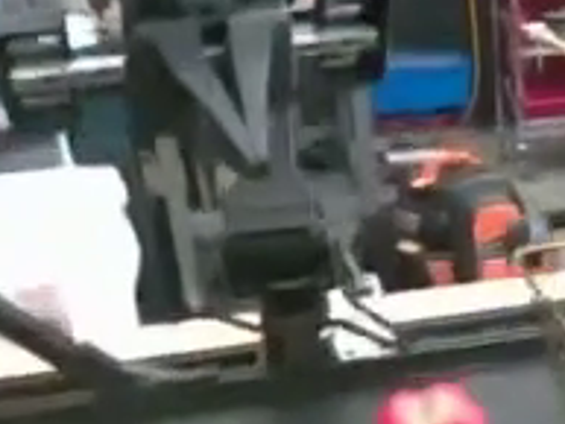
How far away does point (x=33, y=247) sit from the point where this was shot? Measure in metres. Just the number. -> 2.747
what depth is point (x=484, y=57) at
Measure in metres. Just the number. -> 4.873
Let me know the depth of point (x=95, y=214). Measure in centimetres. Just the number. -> 277.2
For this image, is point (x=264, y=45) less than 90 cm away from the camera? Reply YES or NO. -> YES
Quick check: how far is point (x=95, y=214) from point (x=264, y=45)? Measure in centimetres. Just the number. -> 236.6
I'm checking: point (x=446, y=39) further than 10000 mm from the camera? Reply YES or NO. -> NO
